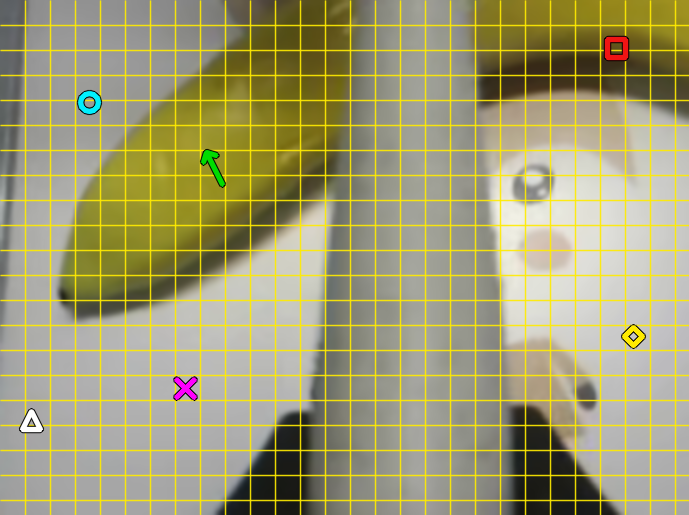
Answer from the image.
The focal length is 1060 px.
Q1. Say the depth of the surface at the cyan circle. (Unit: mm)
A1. 269mm

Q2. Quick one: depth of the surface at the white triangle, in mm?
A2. 254mm

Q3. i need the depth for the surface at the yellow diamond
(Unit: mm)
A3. 251mm

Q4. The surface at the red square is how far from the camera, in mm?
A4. 246mm

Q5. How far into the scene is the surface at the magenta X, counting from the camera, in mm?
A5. 254mm

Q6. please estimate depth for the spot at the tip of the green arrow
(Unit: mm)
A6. 230mm

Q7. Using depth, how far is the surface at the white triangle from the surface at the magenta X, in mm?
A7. 36mm

